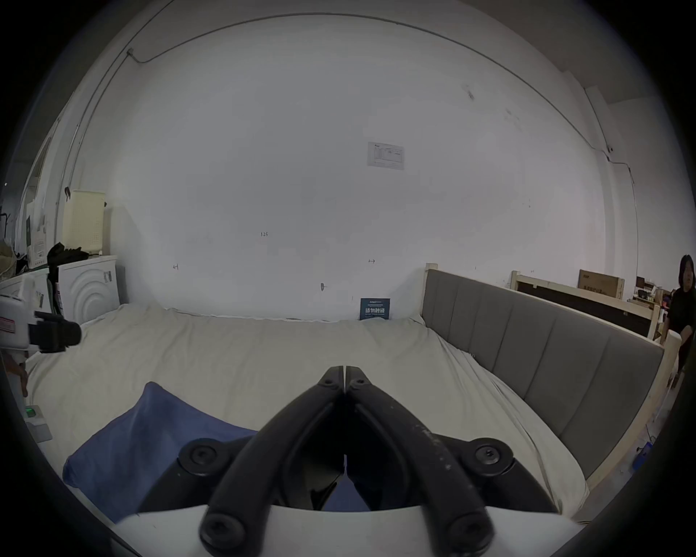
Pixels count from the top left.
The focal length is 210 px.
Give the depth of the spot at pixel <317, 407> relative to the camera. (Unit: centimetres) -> 7.1
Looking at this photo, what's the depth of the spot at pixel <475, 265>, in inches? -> 40.5
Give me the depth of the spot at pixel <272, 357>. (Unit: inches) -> 26.1
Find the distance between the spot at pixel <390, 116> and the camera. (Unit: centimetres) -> 80.7
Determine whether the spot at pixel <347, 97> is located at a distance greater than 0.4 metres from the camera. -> yes
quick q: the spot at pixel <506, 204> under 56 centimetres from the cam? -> no
